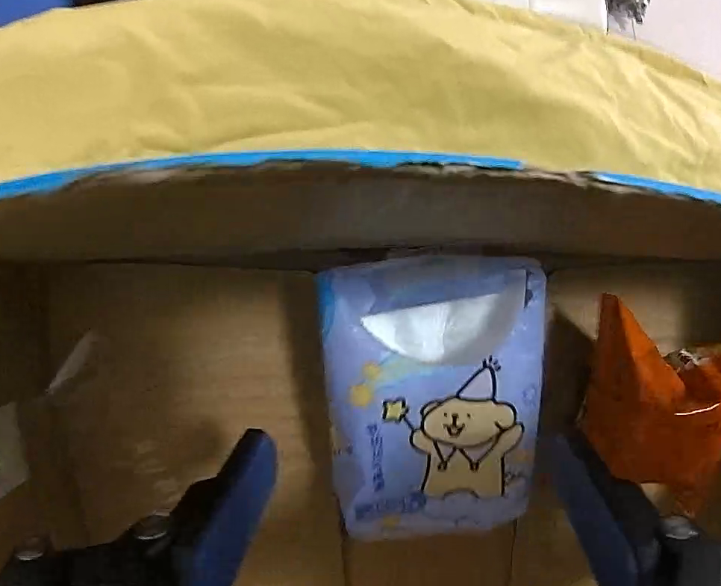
Of the two, point [282, 271] and point [403, 341], which one is farther back?
[A] point [282, 271] [B] point [403, 341]
[A] point [282, 271]
closer to camera: point [533, 94] or point [45, 505]?
[A] point [533, 94] [B] point [45, 505]
[B] point [45, 505]
Distance of point [282, 271] relative to point [442, 205]?
[A] 1.2 cm [B] 4.8 cm [C] 2.4 cm [D] 9.7 cm
[D] 9.7 cm
